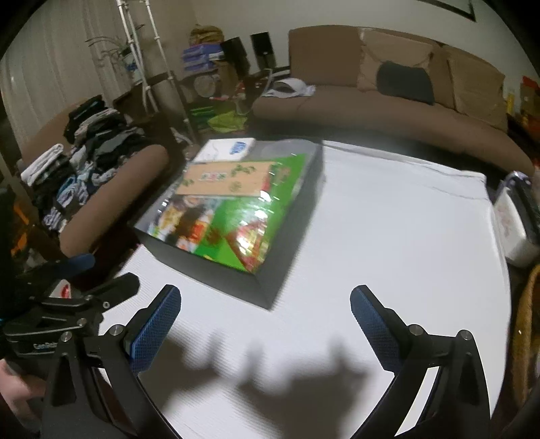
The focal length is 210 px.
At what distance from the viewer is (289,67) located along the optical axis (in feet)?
4.377

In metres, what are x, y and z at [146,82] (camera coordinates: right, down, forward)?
(-0.652, -0.778, 0.809)

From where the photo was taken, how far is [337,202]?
0.433 meters

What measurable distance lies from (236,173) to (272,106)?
0.921 metres

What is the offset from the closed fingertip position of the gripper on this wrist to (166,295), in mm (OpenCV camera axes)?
(-51, 0, -37)

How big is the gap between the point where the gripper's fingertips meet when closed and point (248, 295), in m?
0.169

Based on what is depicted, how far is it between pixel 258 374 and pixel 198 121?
184.7 cm

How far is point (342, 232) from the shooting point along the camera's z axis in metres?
0.379

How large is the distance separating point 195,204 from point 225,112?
128.4 centimetres

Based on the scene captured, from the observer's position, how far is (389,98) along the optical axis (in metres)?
0.895

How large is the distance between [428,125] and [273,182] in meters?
0.960

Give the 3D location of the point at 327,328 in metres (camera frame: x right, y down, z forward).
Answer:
(0.091, 0.154, 0.269)

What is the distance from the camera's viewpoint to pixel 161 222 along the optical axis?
0.368 metres

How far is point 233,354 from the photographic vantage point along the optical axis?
0.874 ft

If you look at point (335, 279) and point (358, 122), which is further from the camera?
point (358, 122)

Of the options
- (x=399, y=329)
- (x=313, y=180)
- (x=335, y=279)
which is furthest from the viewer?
(x=313, y=180)

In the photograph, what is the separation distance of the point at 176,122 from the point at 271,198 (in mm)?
1470

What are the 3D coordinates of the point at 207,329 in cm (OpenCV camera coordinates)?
(-9.5, 17.4, 30.1)

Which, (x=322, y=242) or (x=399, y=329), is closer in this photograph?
(x=399, y=329)

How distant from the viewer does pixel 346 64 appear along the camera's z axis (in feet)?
3.516

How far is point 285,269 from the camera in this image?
32.1cm

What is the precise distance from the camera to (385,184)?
439mm

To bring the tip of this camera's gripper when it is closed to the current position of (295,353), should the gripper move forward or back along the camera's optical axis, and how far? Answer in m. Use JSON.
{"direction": "forward", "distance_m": 0.124}

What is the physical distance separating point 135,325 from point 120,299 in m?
0.074

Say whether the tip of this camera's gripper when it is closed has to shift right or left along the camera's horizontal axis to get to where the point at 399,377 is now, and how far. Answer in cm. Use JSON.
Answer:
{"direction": "right", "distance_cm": 4.2}

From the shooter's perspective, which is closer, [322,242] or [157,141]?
[322,242]

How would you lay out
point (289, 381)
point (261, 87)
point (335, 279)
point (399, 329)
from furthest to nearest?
1. point (261, 87)
2. point (335, 279)
3. point (289, 381)
4. point (399, 329)
